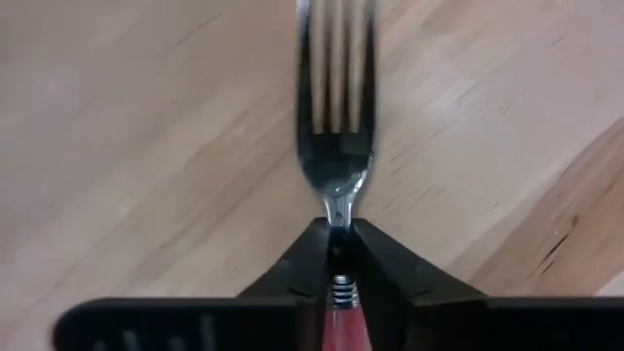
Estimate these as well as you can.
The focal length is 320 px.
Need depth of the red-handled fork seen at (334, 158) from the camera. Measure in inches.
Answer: 3.7
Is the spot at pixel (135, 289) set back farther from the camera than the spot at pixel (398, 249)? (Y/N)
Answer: Y
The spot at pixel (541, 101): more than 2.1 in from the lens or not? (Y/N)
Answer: Y
